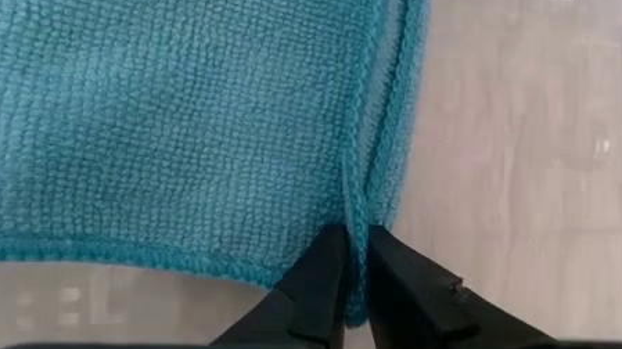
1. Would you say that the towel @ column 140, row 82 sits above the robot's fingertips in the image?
Yes.
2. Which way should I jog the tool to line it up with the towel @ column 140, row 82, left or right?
Left.
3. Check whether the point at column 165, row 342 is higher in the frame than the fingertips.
No.
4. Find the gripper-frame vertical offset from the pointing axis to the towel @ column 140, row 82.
Up: 4.1 cm.
